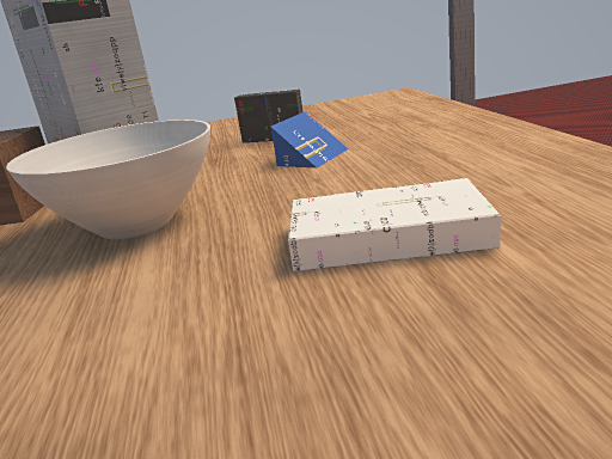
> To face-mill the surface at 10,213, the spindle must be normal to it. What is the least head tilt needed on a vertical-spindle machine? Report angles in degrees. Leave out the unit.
90
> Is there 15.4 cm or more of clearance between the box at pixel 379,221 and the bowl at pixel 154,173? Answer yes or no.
no
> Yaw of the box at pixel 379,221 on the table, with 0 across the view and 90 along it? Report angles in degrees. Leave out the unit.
1
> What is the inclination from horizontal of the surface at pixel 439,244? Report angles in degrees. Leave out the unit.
90
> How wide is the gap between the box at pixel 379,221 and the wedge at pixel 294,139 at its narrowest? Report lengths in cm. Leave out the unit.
13.2
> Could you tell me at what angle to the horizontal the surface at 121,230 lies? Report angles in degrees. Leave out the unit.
47
